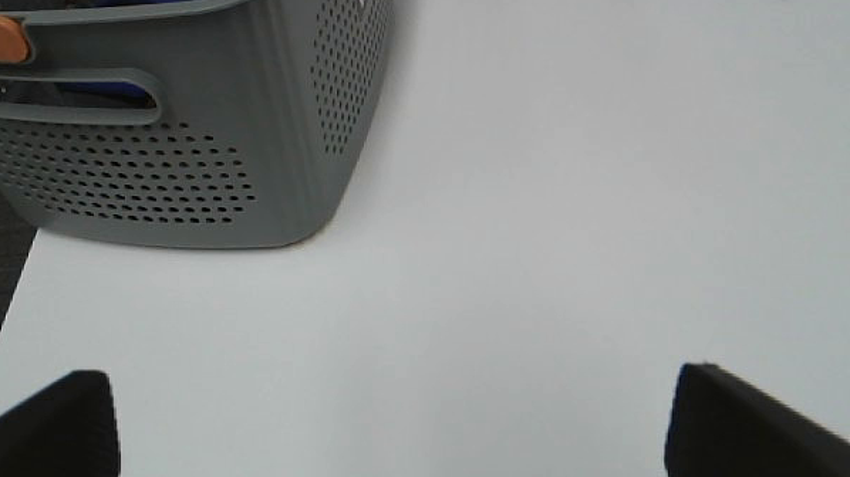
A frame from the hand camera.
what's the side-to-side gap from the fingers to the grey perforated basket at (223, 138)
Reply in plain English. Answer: Close to 9 cm left.
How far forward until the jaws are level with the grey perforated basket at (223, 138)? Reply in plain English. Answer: 28 cm.
